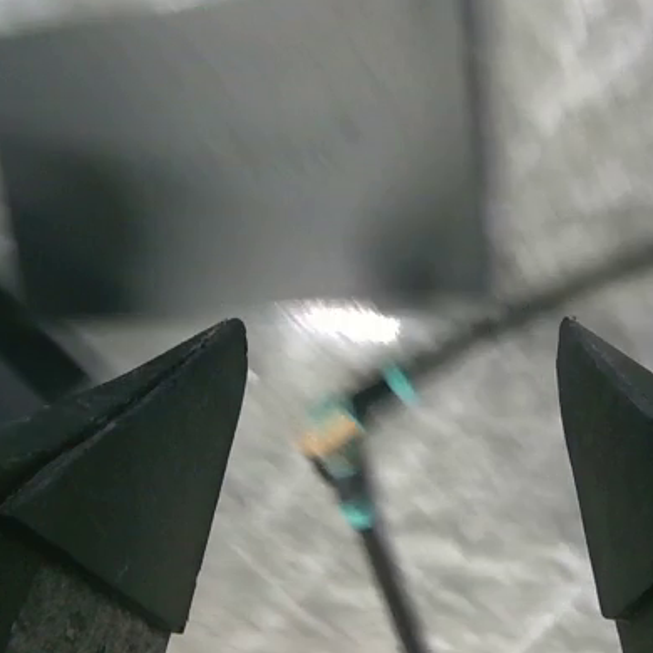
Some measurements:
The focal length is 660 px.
Q: Looking at the picture, what's the actual width of the dark grey Mercury switch?
A: 61 mm
B: 133 mm
C: 90 mm
A: C
Q: depth from camera for the dark grey Mercury switch
A: 198 mm
B: 288 mm
A: A
